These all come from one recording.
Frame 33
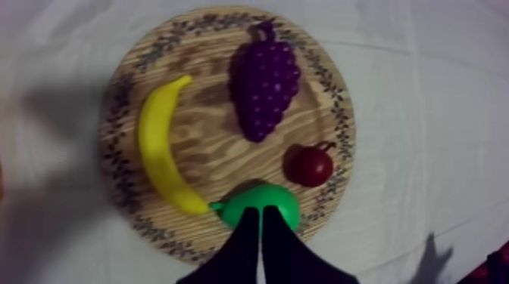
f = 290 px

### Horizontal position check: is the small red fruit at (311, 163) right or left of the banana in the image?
Right

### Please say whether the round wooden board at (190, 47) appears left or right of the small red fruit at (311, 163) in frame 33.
Left

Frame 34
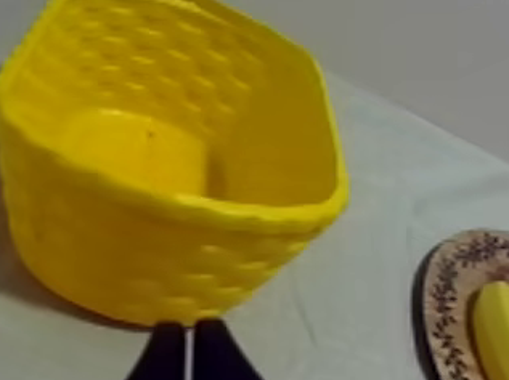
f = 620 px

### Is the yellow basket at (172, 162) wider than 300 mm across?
No

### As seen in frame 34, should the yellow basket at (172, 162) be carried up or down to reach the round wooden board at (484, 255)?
Down

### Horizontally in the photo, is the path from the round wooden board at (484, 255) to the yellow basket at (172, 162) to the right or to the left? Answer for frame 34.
Left

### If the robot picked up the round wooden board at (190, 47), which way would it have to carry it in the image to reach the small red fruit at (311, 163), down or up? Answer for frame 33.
Down

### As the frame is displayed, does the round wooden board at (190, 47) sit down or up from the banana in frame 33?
Up

